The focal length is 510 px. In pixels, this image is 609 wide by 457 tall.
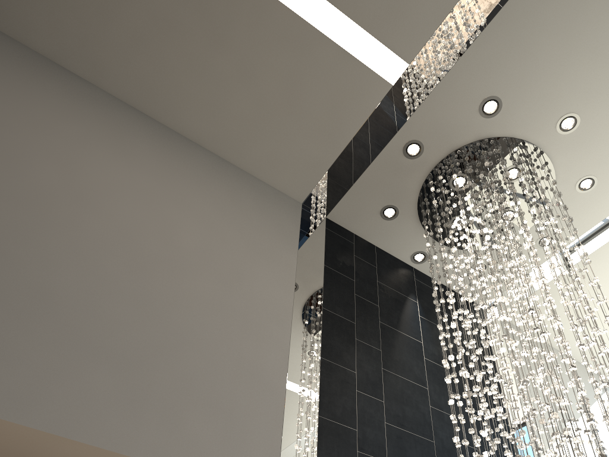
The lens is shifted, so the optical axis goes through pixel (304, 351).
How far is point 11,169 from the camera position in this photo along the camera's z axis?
11.4ft

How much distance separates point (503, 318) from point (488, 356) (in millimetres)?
297

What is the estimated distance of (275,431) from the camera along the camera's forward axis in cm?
358

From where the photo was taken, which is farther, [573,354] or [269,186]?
[573,354]

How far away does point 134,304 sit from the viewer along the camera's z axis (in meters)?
3.47

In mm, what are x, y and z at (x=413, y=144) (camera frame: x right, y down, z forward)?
(996, -1892, 4680)

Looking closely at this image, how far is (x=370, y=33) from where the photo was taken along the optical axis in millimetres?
3978

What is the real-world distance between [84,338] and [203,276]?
1.11 meters

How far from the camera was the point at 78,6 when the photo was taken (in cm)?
394

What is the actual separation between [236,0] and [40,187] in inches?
79.6

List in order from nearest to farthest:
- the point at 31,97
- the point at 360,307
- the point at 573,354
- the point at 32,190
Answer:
1. the point at 32,190
2. the point at 31,97
3. the point at 360,307
4. the point at 573,354

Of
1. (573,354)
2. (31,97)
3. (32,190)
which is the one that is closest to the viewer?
(32,190)

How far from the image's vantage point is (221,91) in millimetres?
4389

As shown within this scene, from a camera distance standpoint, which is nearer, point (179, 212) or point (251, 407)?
point (251, 407)

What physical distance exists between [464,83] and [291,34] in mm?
1460

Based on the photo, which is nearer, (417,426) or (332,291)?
(417,426)

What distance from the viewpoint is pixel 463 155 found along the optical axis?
4.73 metres

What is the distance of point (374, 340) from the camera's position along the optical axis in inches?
187

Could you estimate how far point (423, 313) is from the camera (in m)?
5.46

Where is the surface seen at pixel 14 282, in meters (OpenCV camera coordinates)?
(-1.74, -0.41, 3.07)

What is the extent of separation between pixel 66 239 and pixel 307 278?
6.67 ft

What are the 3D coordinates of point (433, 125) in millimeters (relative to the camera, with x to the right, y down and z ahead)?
(1139, -1997, 4537)

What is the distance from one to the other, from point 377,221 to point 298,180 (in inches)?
37.6
